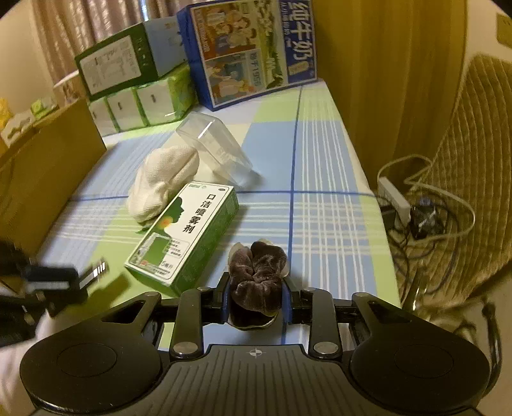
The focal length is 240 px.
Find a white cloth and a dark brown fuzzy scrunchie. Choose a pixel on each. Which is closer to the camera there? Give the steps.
White cloth: pixel (166, 169), depth ≈ 23.4 cm
Dark brown fuzzy scrunchie: pixel (255, 269), depth ≈ 13.5 cm
Depths: 13.5 < 23.4
Closer to the camera: dark brown fuzzy scrunchie
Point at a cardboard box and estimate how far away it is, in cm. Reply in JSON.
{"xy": [173, 253], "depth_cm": 18.6}
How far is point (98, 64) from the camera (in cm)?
33.9
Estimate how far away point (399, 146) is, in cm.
66.1
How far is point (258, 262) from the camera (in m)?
0.14
